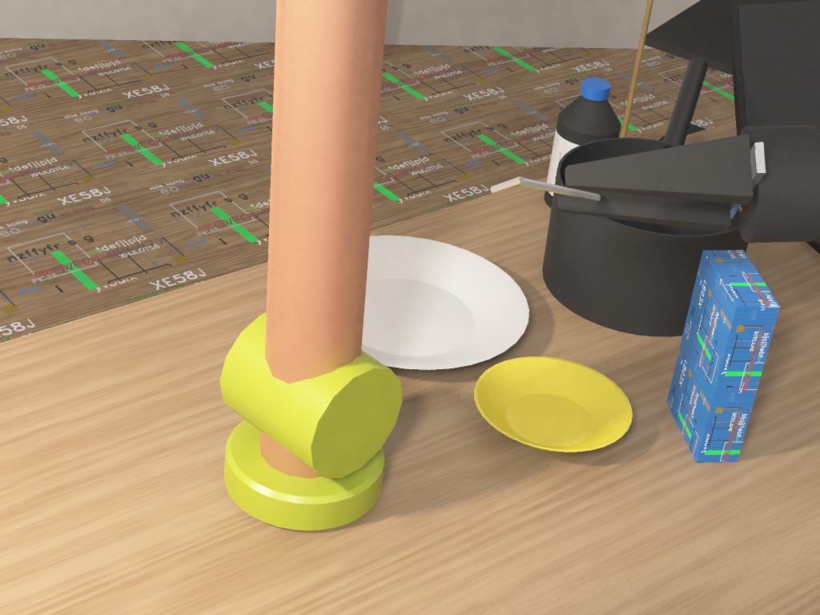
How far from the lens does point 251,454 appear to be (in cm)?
131.8

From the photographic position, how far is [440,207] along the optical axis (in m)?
3.405

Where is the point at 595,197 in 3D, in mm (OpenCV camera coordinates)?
(132, -78, 1167)

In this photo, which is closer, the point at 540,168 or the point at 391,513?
the point at 391,513

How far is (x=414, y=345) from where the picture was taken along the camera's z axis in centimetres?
153.0

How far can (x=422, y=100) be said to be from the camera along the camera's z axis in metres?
3.825

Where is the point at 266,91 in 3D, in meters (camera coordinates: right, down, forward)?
(-0.330, -0.496, 3.775)

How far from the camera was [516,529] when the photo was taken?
4.364ft

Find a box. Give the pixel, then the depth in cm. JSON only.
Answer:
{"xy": [721, 355], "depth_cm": 137.3}

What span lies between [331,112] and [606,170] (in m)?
0.191

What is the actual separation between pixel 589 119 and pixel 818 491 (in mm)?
500

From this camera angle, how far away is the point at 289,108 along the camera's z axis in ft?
3.698

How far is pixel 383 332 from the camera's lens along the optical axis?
1542 millimetres

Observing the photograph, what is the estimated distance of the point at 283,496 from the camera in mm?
1281

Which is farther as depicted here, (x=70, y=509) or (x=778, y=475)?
(x=778, y=475)

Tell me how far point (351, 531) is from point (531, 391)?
259 mm

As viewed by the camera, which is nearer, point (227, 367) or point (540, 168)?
point (227, 367)

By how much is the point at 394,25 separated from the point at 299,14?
300.6 cm
